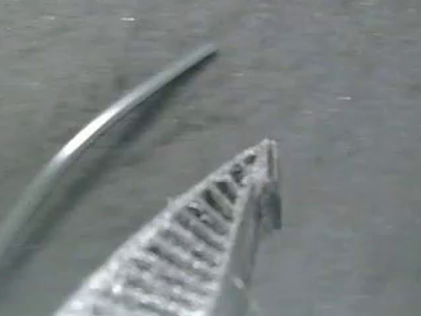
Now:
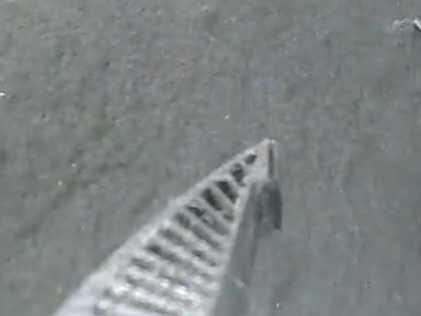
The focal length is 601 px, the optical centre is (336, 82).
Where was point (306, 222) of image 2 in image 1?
[410, 217]
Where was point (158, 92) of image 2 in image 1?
[289, 56]
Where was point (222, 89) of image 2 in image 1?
[350, 69]
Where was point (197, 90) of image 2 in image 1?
[326, 64]
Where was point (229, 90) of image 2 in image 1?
[356, 72]
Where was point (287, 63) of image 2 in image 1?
[417, 59]
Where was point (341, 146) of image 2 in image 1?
out of view
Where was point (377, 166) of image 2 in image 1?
out of view
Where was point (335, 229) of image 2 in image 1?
out of view
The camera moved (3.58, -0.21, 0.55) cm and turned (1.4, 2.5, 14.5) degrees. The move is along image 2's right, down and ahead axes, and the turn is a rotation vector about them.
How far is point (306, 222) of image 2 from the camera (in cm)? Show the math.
Match in image 1: (410, 217)
Lens distortion: small
Without the rotation = (410, 217) rotated by (-1.4, -2.5, -14.5) degrees = (417, 212)
Parallax in x = 417 − 306 = 111 px
Pixels from centre = 417 − 336 = 81 px
Depth = (focal length × move right − pixels from centre × move ahead) / parallax = (601 × 3.58 − 81 × 0.55) / 111 = (2151.58 − 44.55) / 111 = 2107.03 / 111 = 19.0 cm
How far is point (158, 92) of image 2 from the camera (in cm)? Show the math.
Match in image 1: (289, 56)
Lens distortion: small
Without the rotation = (289, 56) rotated by (-1.4, -2.5, -14.5) degrees = (260, 86)
Parallax in x = 260 − 158 = 102 px
Pixels from centre = 260 − 336 = -76 px
Depth = (focal length × move right − pixels from centre × move ahead) / parallax = (601 × 3.58 − (-76) × 0.55) / 102 = (2151.58 − (-41.8)) / 102 = 2193.38 / 102 = 21.5 cm
